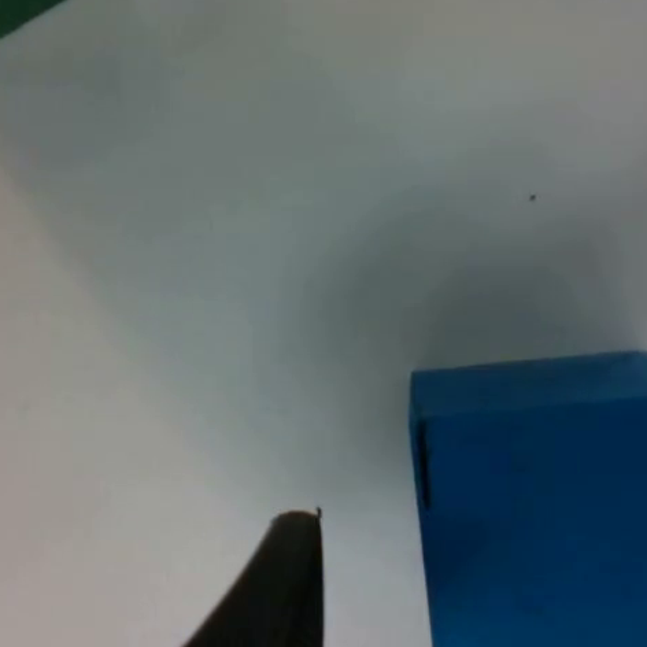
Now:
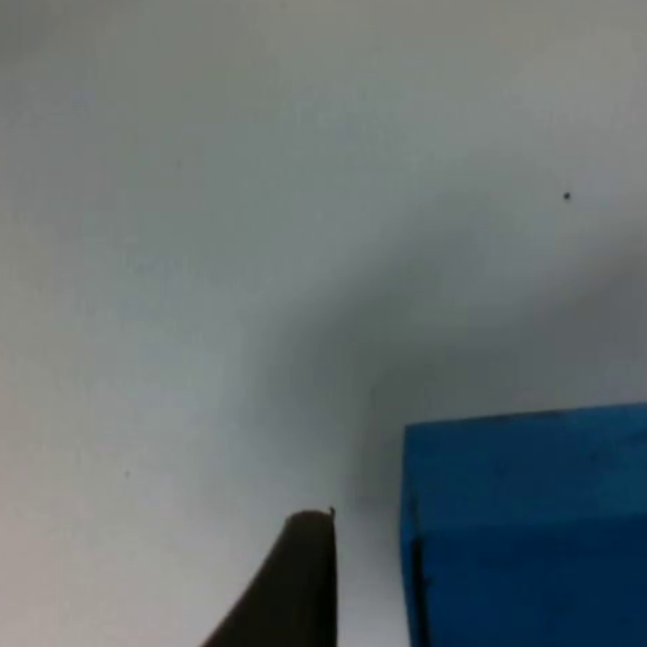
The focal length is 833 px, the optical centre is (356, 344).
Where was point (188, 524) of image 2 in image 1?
[241, 449]
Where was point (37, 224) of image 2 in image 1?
[129, 211]
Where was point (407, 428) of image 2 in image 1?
[412, 373]
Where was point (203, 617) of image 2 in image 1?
[252, 524]
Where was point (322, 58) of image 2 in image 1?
[352, 85]
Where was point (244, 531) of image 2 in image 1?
[285, 455]
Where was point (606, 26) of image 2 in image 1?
[568, 63]
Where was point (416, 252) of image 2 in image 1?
[422, 235]
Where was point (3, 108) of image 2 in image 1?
[105, 122]
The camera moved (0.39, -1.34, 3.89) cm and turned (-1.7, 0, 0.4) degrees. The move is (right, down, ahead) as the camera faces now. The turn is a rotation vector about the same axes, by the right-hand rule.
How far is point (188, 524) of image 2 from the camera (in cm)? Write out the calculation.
Same point in image 1: (241, 449)
Lens distortion: small
With the camera's turn undone = (241, 449) rotated by (1.7, 0, -0.4) degrees = (242, 425)
Disparity in y = 425 - 524 = -99 px
Pixels from centre = 425 - 344 = 81 px
Depth = (focal length × move down - pixels from centre × move ahead) / disparity = (833 × (-1.34) - 81 × 3.89) / (-99) = (-1116.22 - 315.09) / (-99) = -1431.31 / (-99) = 14.5 cm
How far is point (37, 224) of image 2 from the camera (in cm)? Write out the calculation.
Same point in image 1: (129, 211)
Lens distortion: small
With the camera's turn undone = (129, 211) rotated by (1.7, 0, -0.4) degrees = (127, 187)
Disparity in x = 127 - 37 = 90 px
Pixels from centre = 127 - 356 = -229 px
Depth = (focal length × move right - pixels from centre × move ahead) / disparity = (833 × 0.39 - (-229) × 3.89) / 90 = (324.87 - (-890.81)) / 90 = 1215.68 / 90 = 13.5 cm
